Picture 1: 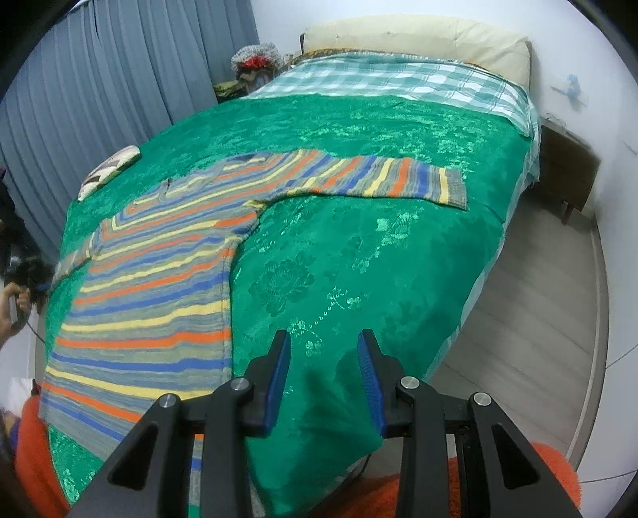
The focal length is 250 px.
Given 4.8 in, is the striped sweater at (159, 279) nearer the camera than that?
no
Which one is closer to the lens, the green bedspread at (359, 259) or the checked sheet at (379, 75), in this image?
Closer: the green bedspread
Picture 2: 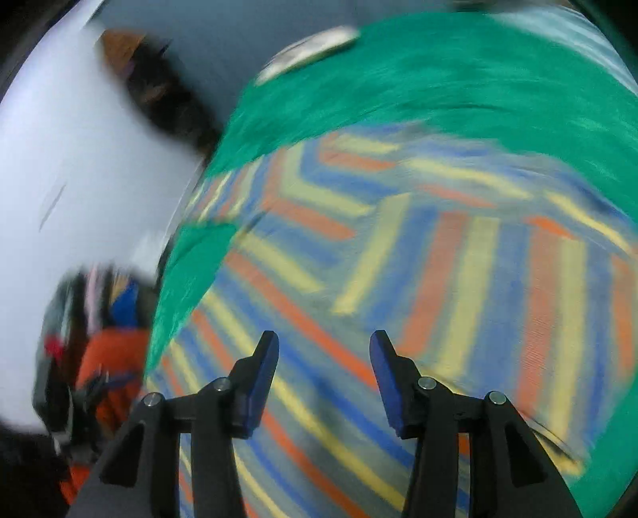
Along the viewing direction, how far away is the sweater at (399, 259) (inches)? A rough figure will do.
Close to 7 in.
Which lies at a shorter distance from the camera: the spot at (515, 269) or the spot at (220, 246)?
Going with the spot at (515, 269).
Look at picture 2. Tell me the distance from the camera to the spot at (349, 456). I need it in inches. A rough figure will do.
5 in, roughly.
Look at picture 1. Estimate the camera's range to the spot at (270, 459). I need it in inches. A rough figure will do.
5 in from the camera.
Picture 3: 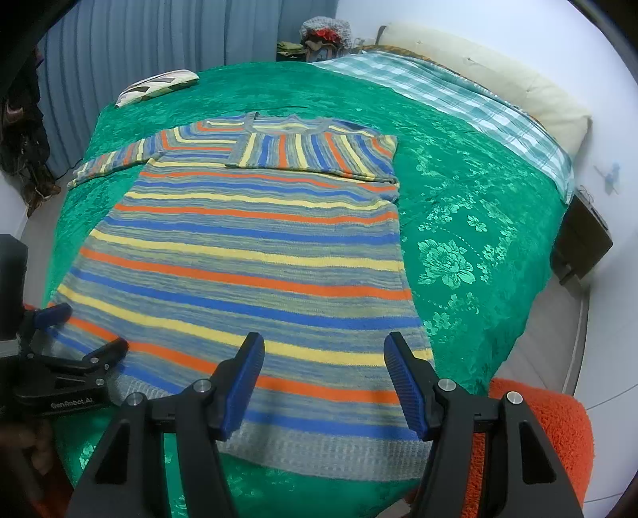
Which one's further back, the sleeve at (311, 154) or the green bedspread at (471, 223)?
the sleeve
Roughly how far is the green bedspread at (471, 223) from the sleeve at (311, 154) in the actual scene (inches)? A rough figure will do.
Around 10 in, point to point.
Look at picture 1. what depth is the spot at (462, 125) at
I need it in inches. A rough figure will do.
Estimated at 18 in.
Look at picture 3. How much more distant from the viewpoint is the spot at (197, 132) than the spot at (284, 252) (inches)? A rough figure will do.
Roughly 6 in farther from the camera.
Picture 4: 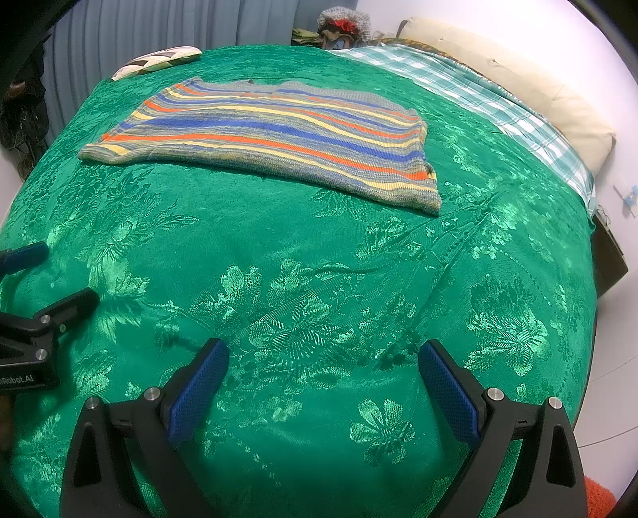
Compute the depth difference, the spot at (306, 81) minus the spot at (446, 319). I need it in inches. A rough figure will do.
Around 10 in deeper.
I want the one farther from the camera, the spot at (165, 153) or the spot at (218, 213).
the spot at (165, 153)
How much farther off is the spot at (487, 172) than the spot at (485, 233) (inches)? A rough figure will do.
Just about 4 in.
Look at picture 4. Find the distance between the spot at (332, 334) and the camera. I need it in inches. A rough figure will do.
Somewhere near 4 in.
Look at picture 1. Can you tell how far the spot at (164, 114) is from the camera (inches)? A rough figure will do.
Estimated at 60 in.
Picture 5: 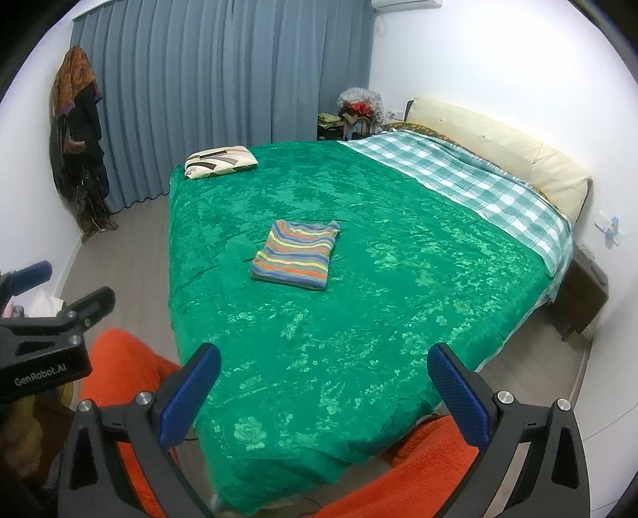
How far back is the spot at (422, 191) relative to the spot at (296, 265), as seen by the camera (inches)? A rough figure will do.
20 in.
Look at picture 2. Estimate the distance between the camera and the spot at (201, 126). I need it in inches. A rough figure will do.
It's roughly 64 in from the lens.
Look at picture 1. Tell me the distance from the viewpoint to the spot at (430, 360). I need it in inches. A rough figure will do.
I'd say 7 in.
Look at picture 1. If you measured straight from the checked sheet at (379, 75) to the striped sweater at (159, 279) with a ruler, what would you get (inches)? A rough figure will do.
They're about 52 in apart.
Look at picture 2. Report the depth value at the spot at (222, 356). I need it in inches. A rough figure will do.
Estimated at 8 in.
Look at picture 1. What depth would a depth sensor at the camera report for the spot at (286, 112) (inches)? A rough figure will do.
Somewhere near 28 in.
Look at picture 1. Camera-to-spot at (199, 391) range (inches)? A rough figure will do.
Close to 6 in.
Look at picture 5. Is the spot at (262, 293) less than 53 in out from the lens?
yes
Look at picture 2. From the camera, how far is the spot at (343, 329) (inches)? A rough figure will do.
7 in from the camera.
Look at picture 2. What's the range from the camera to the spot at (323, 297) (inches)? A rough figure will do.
The depth is 7 in.
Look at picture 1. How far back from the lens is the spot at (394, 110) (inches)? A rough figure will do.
Roughly 23 in.
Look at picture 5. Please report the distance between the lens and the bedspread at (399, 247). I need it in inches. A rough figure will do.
29 in from the camera.
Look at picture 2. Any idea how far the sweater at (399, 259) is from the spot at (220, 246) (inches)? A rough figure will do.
9 in or so.
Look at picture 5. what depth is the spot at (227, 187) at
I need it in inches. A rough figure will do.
39 in from the camera.
